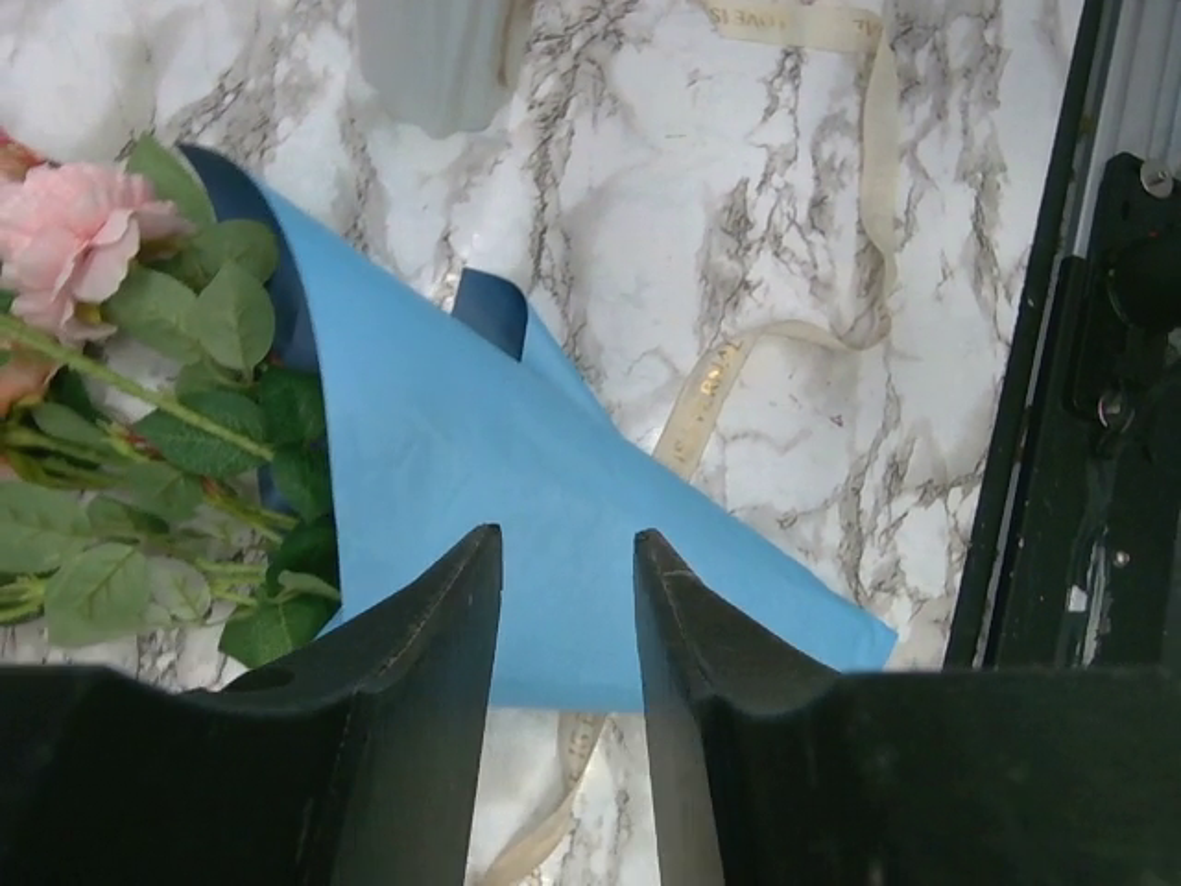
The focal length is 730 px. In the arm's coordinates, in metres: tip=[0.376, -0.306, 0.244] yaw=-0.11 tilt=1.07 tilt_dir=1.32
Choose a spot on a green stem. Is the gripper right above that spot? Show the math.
Green stem: pixel (13, 331)
Going straight down, the gripper lands at: (473, 564)
Offset right in the image ≈ -0.180 m
Offset up in the image ≈ 0.086 m
Image right, in the arm's axes = (cos(yaw), sin(yaw)) = (cos(-0.11), sin(-0.11)) = (0.994, -0.110)
Image up, in the arm's axes = (-sin(yaw), cos(yaw)) = (0.110, 0.994)
Move = offset right × image right + offset up × image up = -0.180 × (0.994, -0.110) + 0.086 × (0.110, 0.994) = (-0.169, 0.105) m
Target = tip + move = (0.376, -0.306) + (-0.169, 0.105) = (0.207, -0.201) m
Length of the move = √((-0.169)² + 0.105²) = 0.199 m
Lined up (within 0.02 m)? 0.199 ≥ 0.02, so no
